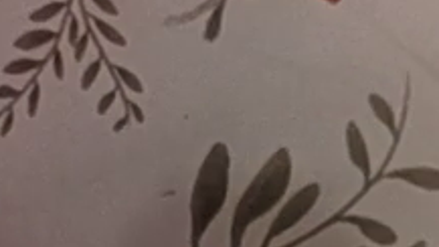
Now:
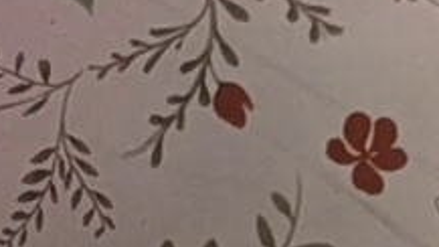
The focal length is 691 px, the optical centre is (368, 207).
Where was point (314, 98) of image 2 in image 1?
out of view
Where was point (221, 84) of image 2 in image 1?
out of view
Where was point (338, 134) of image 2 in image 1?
out of view
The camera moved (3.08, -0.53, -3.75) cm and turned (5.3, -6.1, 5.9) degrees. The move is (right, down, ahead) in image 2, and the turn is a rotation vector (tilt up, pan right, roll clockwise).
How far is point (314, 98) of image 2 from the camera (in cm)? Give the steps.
In image 1: out of view, so can't triangulate
Depth ~ 14.8 cm
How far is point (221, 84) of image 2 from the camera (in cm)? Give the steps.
In image 1: out of view, so can't triangulate
Depth ~ 14.8 cm
